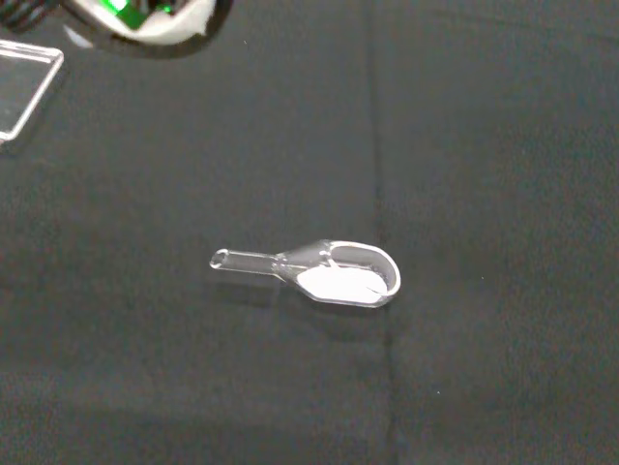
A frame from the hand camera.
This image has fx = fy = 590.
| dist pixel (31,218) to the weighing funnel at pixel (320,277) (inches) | 6.6 |
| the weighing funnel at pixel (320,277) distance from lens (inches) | 13.0 |
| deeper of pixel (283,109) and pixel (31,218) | pixel (283,109) |
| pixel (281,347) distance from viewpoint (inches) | 12.2 |
